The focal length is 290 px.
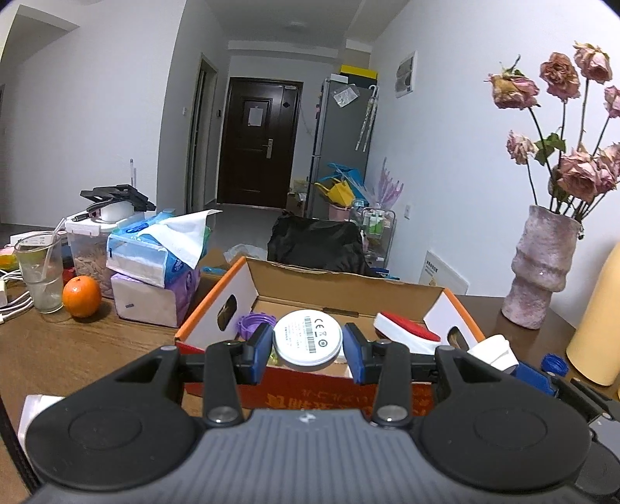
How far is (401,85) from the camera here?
189.6 cm

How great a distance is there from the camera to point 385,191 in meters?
2.212

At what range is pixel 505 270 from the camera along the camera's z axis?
0.867 m

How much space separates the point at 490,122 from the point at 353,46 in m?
2.850

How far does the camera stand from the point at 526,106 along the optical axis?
0.866 feet

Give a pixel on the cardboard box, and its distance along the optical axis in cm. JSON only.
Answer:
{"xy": [329, 289], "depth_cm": 44.7}

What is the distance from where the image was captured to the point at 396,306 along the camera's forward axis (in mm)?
446

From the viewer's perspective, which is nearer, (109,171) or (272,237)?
(272,237)

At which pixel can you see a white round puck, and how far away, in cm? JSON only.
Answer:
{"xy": [307, 338], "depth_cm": 14.5}

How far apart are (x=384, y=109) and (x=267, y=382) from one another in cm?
267.2

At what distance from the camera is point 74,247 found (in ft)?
1.143

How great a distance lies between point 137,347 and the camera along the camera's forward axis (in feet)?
0.996

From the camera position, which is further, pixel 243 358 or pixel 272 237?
pixel 272 237

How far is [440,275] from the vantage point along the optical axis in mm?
1301

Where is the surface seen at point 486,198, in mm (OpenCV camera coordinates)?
(726, -245, 1004)

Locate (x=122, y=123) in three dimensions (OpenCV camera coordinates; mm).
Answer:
(-1714, -1244, 2044)

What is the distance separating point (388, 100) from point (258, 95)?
2.582 metres

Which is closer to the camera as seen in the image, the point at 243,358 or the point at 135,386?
the point at 135,386

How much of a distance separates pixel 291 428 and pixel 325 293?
0.396 meters

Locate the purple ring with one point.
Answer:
[254, 324]
